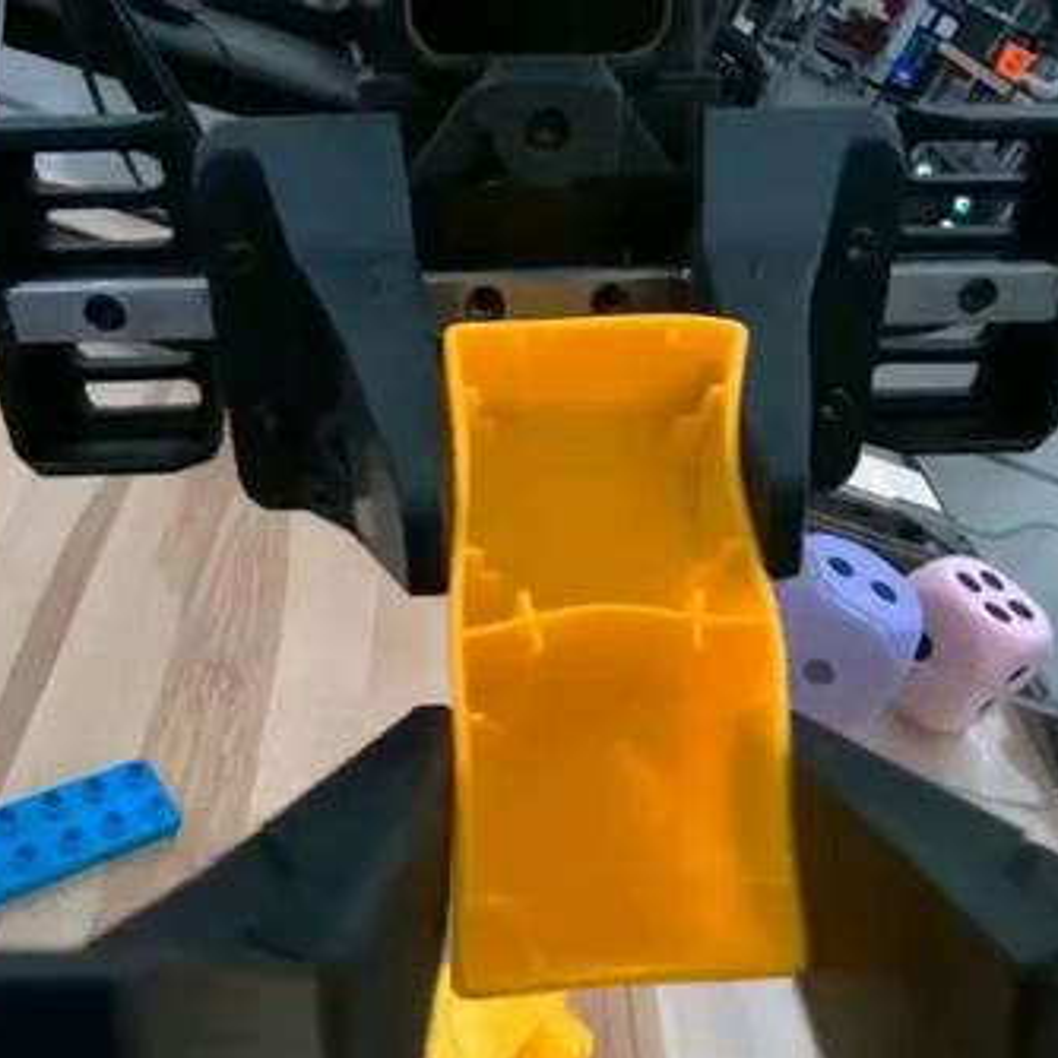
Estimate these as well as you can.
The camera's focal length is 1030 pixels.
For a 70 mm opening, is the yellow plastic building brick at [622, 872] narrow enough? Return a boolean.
True

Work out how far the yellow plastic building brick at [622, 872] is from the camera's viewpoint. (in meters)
0.096

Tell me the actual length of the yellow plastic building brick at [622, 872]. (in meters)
0.065

